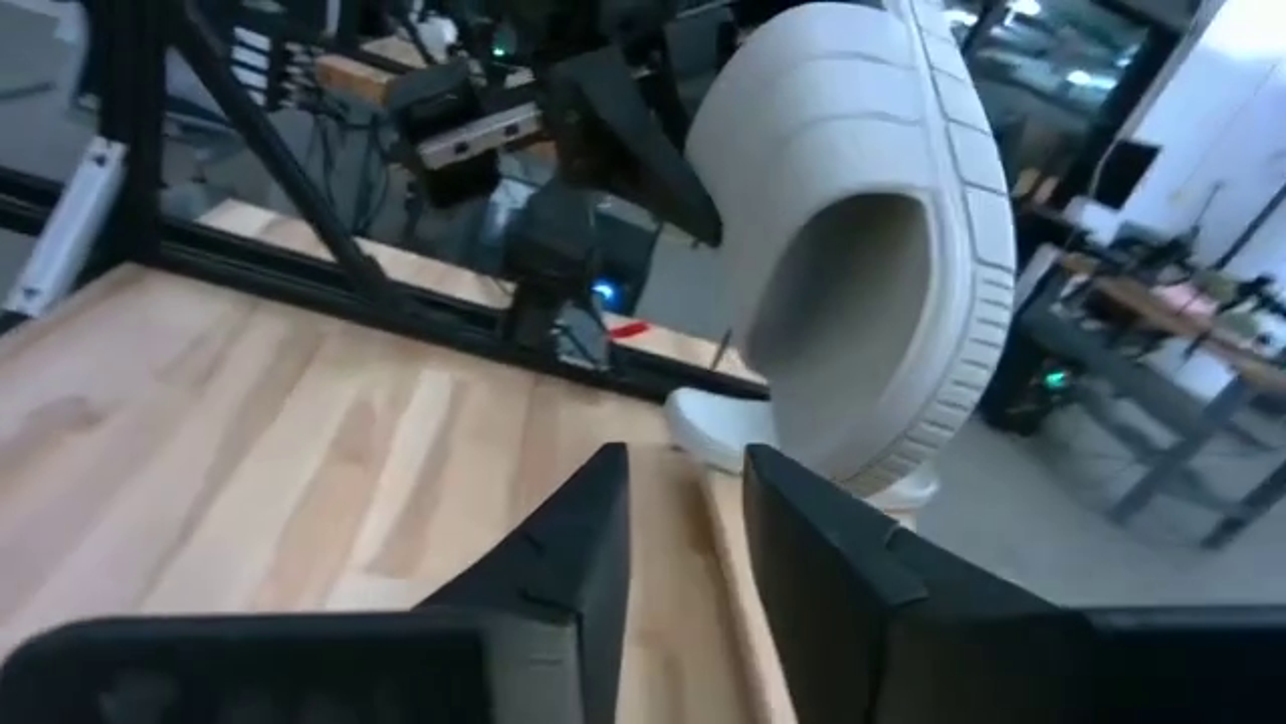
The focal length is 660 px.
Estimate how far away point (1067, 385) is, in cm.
326.5
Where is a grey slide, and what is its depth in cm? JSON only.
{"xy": [885, 264], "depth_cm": 19.1}
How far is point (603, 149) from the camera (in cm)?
24.1
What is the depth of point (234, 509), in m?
0.405
